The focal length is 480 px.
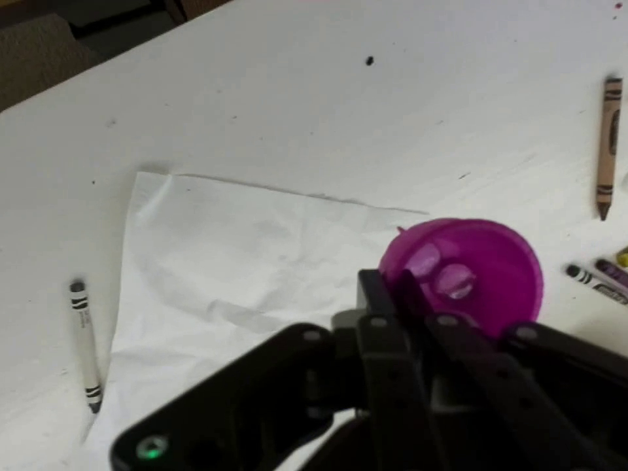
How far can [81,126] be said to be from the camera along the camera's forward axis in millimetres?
281

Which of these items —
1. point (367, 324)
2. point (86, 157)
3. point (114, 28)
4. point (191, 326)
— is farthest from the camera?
point (114, 28)

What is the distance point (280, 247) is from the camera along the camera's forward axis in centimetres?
30.7

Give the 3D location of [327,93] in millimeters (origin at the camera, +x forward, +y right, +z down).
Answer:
(295, 8, -87)

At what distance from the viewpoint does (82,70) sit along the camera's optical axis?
40.58 inches

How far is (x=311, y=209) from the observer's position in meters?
0.306

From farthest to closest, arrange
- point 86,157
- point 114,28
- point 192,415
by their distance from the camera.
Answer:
point 114,28 → point 86,157 → point 192,415

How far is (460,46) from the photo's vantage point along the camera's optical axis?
0.982 feet

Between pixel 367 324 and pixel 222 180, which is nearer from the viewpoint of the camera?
pixel 367 324

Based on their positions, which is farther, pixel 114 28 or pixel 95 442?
pixel 114 28

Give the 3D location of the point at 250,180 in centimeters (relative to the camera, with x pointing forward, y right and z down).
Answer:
(29.9, -4.0, -3.4)

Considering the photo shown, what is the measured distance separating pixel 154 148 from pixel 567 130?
26.4cm

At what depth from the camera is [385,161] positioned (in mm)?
308

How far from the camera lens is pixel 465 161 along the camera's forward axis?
314 millimetres

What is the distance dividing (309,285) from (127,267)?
0.115m

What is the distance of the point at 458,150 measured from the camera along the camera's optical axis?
1.025 feet

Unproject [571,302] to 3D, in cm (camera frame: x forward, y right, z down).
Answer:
(34.4, 18.2, 4.7)

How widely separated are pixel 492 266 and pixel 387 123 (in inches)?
5.49

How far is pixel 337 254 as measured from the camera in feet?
1.028

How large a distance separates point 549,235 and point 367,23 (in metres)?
0.185

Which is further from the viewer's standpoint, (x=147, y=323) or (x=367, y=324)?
(x=147, y=323)

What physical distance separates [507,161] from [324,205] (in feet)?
0.408

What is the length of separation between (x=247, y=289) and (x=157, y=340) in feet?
0.218
